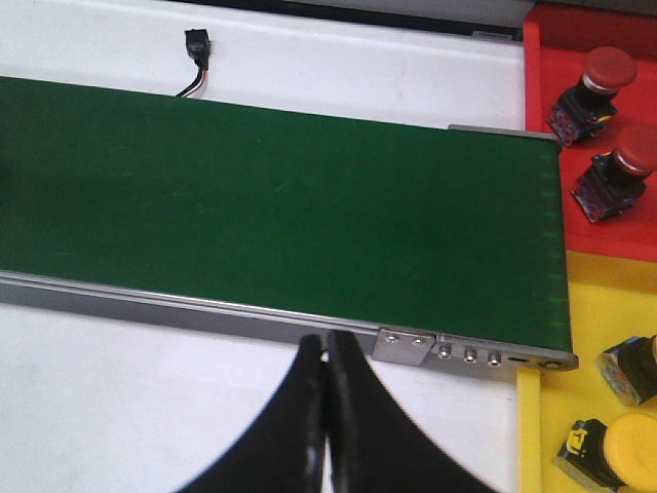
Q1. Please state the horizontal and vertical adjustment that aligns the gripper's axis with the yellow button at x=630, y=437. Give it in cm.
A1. To center the yellow button at x=630, y=437 on the tool axis, the gripper moves 15.1 cm to the right and 11.6 cm down.

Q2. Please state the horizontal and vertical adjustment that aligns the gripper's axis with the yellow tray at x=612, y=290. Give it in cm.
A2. To center the yellow tray at x=612, y=290 on the tool axis, the gripper moves 20.5 cm to the right and 9.8 cm down.

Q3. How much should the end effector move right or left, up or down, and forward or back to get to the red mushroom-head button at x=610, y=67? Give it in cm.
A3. 20.2 cm to the right, 5.5 cm up and 29.3 cm forward to get there.

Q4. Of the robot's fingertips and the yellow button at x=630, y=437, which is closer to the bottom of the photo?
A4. The yellow button at x=630, y=437 is closer to the bottom edge than the robot's fingertips.

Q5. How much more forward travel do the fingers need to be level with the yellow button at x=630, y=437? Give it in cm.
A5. Still 10.9 cm.

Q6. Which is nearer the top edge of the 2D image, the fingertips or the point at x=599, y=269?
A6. The point at x=599, y=269 is closer to the top edge than the fingertips.

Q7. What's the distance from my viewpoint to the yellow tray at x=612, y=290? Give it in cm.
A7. That's 37.2 cm.

